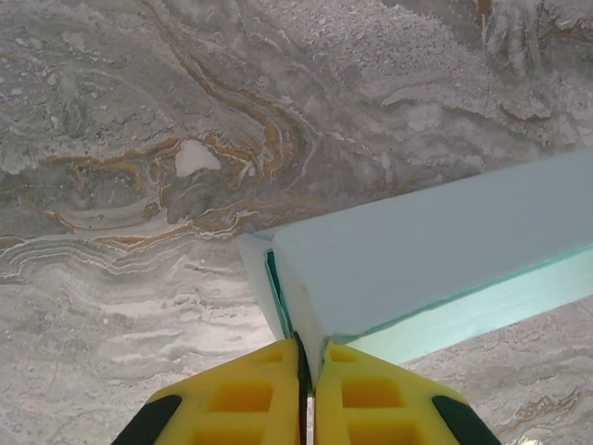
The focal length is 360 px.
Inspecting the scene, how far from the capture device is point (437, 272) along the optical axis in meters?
0.10

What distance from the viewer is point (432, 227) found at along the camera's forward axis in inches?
4.25

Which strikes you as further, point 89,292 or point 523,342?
point 523,342

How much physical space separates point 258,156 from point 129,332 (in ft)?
0.36

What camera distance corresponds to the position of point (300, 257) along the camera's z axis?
3.85 inches

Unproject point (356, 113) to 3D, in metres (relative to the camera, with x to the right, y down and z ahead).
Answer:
(0.031, -0.061, 0.203)

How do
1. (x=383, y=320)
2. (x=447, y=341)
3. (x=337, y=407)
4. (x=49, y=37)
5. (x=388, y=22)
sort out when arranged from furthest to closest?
(x=388, y=22) > (x=49, y=37) > (x=447, y=341) > (x=383, y=320) > (x=337, y=407)

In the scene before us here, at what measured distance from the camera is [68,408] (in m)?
0.17

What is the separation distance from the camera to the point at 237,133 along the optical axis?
0.19 metres

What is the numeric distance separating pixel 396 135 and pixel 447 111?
1.51 inches

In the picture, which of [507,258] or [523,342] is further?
[523,342]

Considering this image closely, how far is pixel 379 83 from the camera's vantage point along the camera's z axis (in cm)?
20.6

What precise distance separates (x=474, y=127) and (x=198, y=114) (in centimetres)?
16.4

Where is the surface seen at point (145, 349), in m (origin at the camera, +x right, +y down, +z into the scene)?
(-0.077, 0.063, 0.179)

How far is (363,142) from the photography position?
0.20m

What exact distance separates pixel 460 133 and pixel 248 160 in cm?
13.0

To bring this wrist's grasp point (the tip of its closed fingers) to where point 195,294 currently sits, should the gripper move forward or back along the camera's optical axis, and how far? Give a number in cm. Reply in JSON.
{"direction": "forward", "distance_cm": 9.1}

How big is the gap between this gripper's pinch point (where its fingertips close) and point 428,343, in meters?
0.04

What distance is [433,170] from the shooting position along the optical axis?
0.22 metres

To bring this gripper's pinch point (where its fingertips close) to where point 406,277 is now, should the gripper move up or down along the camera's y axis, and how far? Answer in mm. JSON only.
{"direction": "up", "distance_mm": 21}

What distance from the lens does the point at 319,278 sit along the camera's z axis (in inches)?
3.62

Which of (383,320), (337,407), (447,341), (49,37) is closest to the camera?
(337,407)

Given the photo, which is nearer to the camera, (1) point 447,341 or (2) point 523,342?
(1) point 447,341

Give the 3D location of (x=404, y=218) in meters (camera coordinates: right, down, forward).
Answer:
(0.032, -0.001, 0.112)

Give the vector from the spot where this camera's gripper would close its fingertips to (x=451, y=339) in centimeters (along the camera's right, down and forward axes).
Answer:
(4.4, 0.0, 1.7)

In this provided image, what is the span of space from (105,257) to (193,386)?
13.1 centimetres
